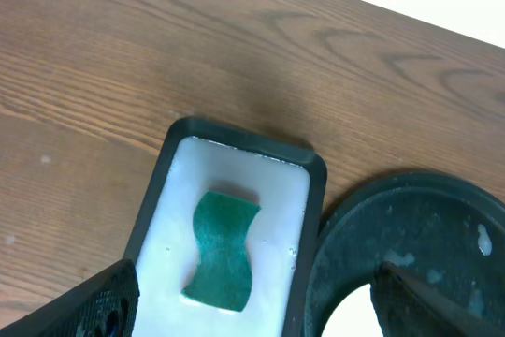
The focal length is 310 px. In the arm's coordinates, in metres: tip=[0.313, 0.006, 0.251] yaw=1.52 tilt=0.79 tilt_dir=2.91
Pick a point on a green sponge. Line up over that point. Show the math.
Green sponge: at (219, 288)
Where the gripper would land: (214, 271)
Error right in the picture ≈ 0.006 m
Error up in the picture ≈ -0.017 m
Picture right, in the arm's axes = (cos(yaw), sin(yaw)) = (cos(1.52), sin(1.52)) = (0.051, 0.999)
Picture up, in the arm's axes = (-sin(yaw), cos(yaw)) = (-0.999, 0.051)
Move = error right * picture right + error up * picture up = 0.006 * (0.051, 0.999) + (-0.017) * (-0.999, 0.051) = (0.017, 0.005) m
Goal = tip + move = (0.313, 0.006) + (0.017, 0.005) = (0.330, 0.011) m
Distance to move = sqrt(0.017^2 + 0.005^2) = 0.018 m
Lined up before the move (within 0.02 m)? 0.018 < 0.02, so yes
